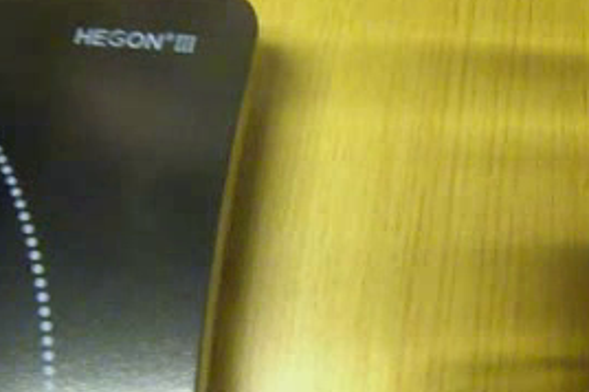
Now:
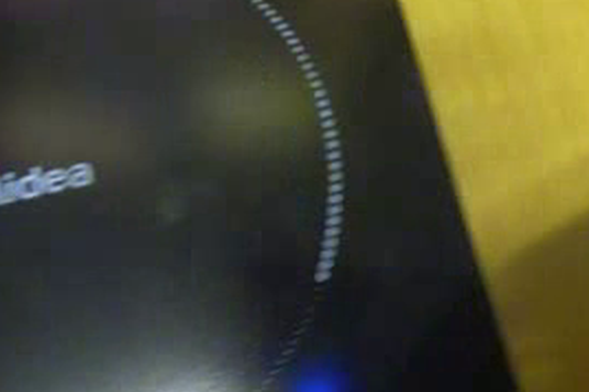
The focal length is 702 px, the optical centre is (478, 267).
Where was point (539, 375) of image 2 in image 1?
out of view
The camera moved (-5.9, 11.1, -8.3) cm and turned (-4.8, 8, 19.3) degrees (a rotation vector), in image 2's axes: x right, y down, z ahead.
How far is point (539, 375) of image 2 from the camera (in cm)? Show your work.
Match in image 1: out of view, so can't triangulate
Depth ≈ 25.8 cm
